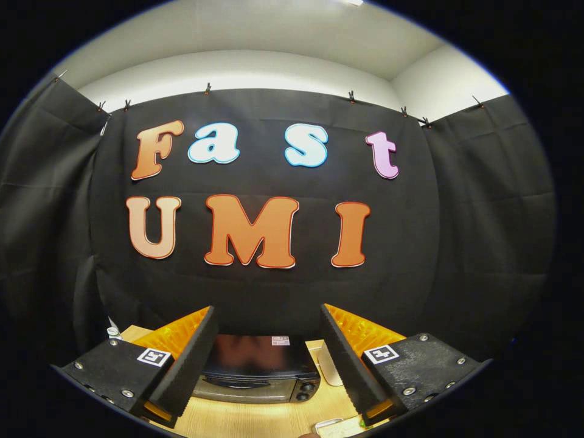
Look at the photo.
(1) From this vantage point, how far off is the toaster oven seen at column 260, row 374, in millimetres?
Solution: 282 mm.
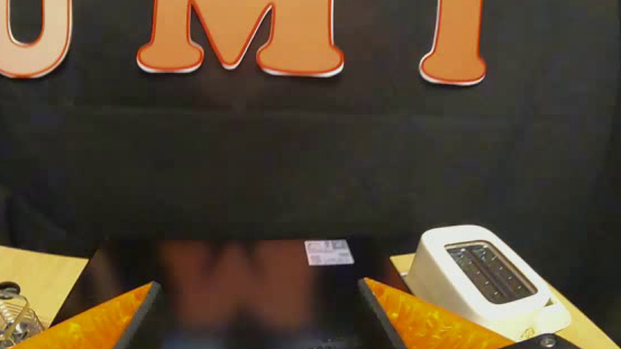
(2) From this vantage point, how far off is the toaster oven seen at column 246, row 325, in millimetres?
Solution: 260 mm.
